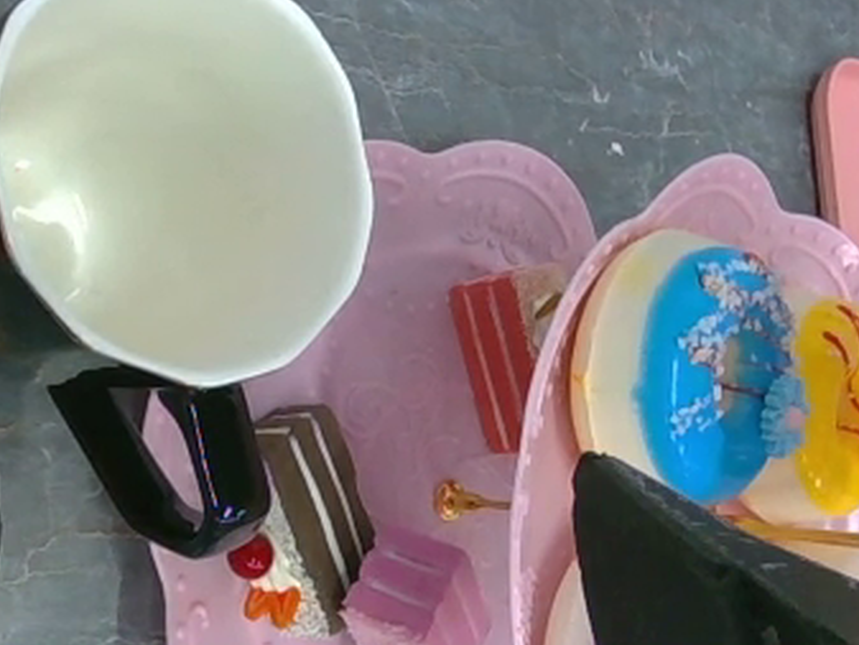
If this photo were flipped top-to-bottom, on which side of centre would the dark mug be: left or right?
left
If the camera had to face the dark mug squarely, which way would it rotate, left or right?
left
